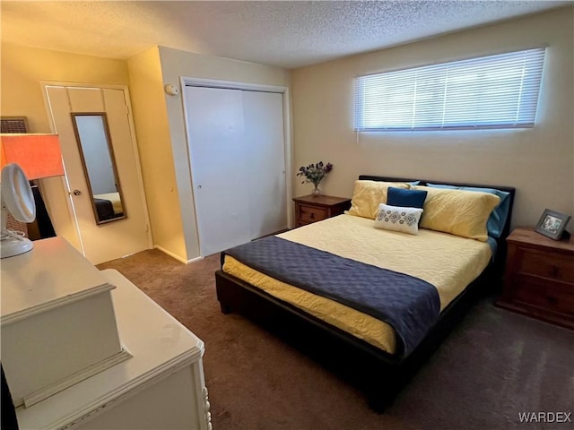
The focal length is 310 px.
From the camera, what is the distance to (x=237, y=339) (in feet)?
7.37

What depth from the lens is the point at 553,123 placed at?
2.47m

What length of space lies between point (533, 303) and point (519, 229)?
0.60 metres

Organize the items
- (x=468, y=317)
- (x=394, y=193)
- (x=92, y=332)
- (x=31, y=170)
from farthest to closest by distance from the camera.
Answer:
(x=394, y=193)
(x=468, y=317)
(x=31, y=170)
(x=92, y=332)

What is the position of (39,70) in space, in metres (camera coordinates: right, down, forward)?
(-2.41, -1.41, 2.97)

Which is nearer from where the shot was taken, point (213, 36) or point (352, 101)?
point (213, 36)

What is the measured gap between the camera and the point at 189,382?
106cm

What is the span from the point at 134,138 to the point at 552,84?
4.17 m

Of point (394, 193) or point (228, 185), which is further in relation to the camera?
point (228, 185)

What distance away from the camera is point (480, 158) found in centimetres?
288

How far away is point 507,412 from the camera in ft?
5.23

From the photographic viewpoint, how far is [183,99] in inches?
128

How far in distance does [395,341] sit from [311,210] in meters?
2.48

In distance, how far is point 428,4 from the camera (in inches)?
85.6

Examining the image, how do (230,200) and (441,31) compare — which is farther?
(230,200)

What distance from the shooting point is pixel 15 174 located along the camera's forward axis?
40.4 inches

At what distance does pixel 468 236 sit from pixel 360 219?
3.33 feet

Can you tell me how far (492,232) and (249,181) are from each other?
278 cm

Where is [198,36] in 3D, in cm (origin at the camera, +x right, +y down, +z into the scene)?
(-78, -157, 268)

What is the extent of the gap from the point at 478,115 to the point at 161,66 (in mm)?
3062

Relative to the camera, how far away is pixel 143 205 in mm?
3922

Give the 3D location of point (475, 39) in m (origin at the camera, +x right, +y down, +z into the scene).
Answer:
(1.68, -1.56, 2.72)

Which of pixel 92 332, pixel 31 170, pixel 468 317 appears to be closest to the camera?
pixel 92 332
